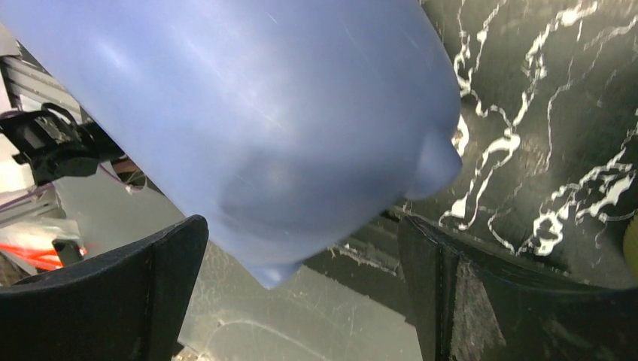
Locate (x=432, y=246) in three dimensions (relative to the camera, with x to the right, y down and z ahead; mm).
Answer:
(37, 20, 107)

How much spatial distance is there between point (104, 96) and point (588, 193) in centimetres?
34.7

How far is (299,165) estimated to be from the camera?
0.473ft

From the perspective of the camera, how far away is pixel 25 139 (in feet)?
1.250

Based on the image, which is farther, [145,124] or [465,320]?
[145,124]

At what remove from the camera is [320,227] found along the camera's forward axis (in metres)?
0.161

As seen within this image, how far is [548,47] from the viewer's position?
0.244 metres

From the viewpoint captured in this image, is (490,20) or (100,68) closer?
(100,68)

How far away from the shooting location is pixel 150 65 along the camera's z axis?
0.136 m

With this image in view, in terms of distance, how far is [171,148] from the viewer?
0.153m

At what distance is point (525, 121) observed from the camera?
268mm

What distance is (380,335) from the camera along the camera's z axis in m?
0.429

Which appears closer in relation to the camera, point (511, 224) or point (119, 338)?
point (119, 338)

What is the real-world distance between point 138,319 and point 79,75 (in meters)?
0.125

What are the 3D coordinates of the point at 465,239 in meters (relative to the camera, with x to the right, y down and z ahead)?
(0.148, 0.056, 0.329)

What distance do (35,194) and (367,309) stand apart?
2.420 ft

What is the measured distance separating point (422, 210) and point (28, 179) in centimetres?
46.1
